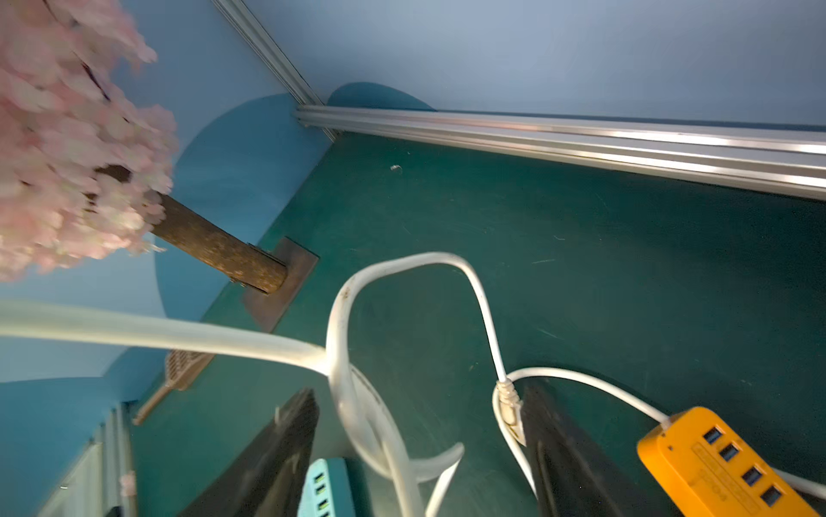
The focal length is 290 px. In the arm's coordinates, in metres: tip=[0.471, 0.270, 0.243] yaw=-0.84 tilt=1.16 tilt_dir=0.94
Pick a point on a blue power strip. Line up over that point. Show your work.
Blue power strip: at (325, 496)
Going straight down, the gripper lands at: (523, 453)
Offset right in the image ≈ -0.202 m
Offset up in the image ≈ -0.032 m
Image right, in the arm's axes = (cos(yaw), sin(yaw)) = (cos(-0.84), sin(-0.84)) = (0.667, -0.745)
Image up, in the arm's axes = (-sin(yaw), cos(yaw)) = (0.745, 0.667)
Move = offset right * image right + offset up * image up = -0.202 * (0.667, -0.745) + (-0.032) * (0.745, 0.667) = (-0.159, 0.129) m
Target = tip + move = (0.471, 0.270) + (-0.159, 0.129) = (0.312, 0.399) m
Distance to move = sqrt((-0.159)^2 + 0.129^2) = 0.205 m
Lined up to begin with (within 0.02 m)? 0.205 >= 0.02, so no
